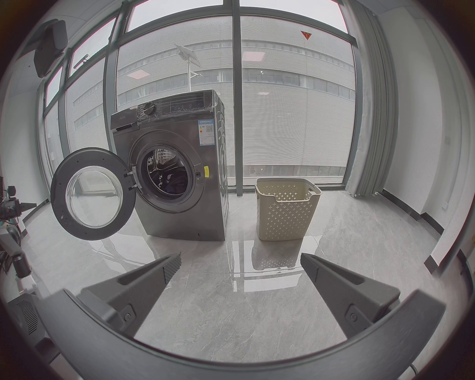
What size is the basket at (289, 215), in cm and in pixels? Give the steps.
True span ≈ 42.4 cm
Opposite edges: (288, 177), (290, 240)
Span in the image = √((290 - 288)² + (240 - 177)²) = 63 px
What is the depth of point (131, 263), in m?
0.585
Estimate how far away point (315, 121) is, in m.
1.132
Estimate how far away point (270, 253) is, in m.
0.708
